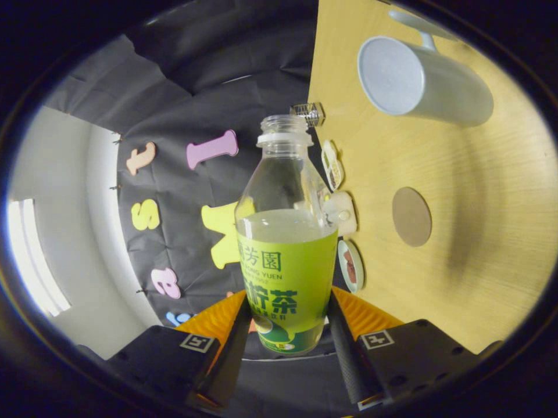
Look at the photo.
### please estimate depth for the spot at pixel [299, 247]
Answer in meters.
About 0.089 m.

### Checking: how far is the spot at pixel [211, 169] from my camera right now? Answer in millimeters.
About 852 mm.

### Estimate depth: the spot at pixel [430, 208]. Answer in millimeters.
About 192 mm.

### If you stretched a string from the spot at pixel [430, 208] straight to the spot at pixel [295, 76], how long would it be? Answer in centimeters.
About 100.3 cm.

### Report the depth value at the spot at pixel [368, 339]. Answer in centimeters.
About 5.7 cm.

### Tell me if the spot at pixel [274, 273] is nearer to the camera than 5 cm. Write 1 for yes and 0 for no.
0

